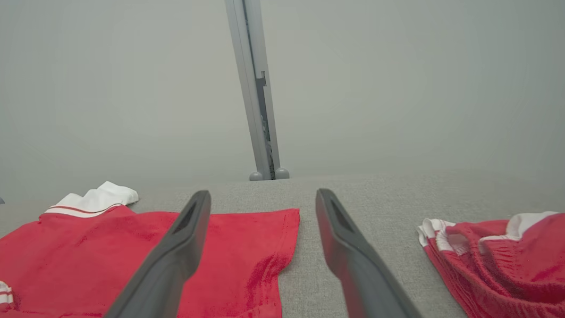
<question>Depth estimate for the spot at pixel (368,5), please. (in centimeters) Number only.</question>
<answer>58</answer>
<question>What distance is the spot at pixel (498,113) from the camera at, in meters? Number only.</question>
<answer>0.65</answer>
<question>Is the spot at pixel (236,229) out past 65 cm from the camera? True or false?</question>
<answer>false</answer>
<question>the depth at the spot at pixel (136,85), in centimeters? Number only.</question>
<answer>66</answer>
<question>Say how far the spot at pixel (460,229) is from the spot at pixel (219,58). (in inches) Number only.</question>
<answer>23</answer>
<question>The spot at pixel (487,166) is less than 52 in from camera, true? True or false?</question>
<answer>true</answer>
